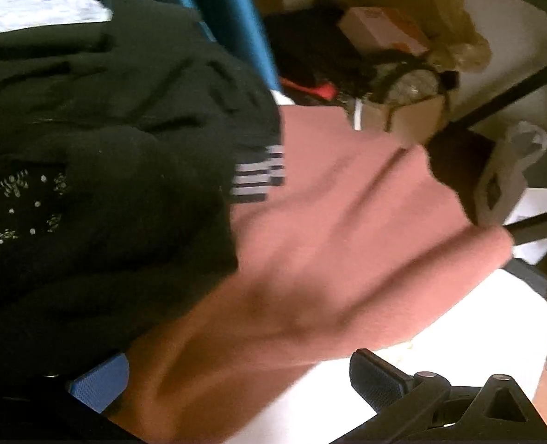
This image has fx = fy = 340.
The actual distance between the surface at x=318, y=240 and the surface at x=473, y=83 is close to 73 cm.
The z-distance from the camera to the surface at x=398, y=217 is 25 cm.
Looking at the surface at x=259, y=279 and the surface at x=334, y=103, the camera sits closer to the surface at x=259, y=279.
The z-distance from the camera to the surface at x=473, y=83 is 68 cm.
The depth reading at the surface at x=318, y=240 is 23 cm.
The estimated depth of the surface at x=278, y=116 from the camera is 23 cm.
